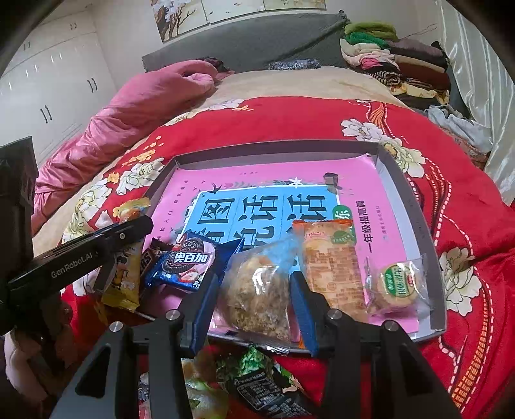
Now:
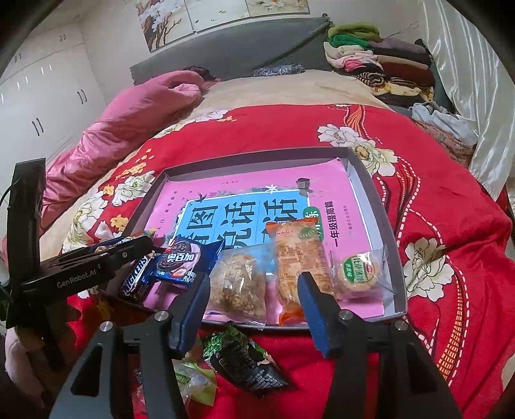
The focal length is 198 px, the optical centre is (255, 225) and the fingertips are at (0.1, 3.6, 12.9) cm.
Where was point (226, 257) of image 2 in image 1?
[243, 257]
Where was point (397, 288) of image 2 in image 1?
[436, 303]
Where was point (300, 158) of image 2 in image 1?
[327, 151]
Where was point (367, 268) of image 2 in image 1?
[408, 280]
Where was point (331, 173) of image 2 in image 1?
[360, 169]
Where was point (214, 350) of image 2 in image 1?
[231, 375]
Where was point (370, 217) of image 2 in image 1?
[405, 221]
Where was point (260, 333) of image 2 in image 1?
[286, 354]
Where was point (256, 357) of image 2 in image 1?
[281, 383]
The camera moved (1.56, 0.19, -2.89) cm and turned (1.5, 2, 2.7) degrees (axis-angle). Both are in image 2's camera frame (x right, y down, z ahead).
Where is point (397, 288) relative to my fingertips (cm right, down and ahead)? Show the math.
In image 1: (436, 303)
Lens distortion: too large to triangulate
Depth by eye ≈ 11.7 cm
Right of the camera ≈ 10.9 cm
Down from the camera ≈ 4.8 cm
Offset = (right, down, depth) − fingertips = (10.9, 4.8, 11.7) − (0.1, 3.6, 12.9) = (10.8, 1.2, -1.2) cm
Would closing now pinch that exact spot? no
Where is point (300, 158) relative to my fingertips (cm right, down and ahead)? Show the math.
In image 1: (327, 151)
Lens distortion: too large to triangulate
Depth by eye ≈ 26.4 cm
Right of the camera ≈ 6.4 cm
Down from the camera ≈ -9.5 cm
Offset = (right, down, depth) − fingertips = (6.4, -9.5, 26.4) − (0.1, 3.6, 12.9) = (6.3, -13.1, 13.5) cm
Would closing now pinch that exact spot? no
